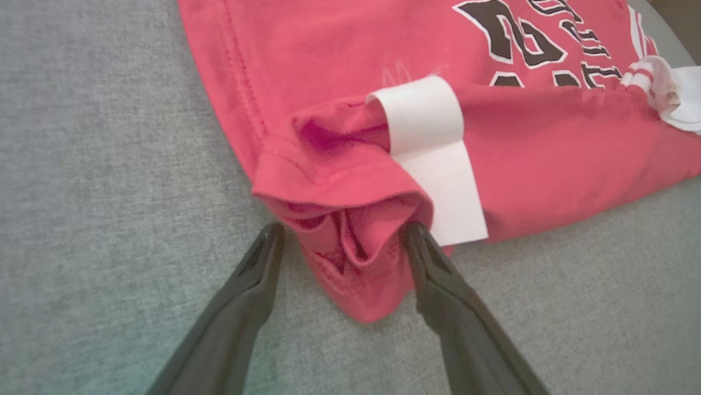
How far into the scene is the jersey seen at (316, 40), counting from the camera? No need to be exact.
13 cm.
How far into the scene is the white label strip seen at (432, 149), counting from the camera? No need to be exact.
11 cm.
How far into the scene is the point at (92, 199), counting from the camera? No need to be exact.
9 cm.
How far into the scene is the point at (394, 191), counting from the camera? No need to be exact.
9 cm.
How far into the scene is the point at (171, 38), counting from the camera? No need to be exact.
11 cm.
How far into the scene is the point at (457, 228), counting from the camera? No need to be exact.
11 cm.
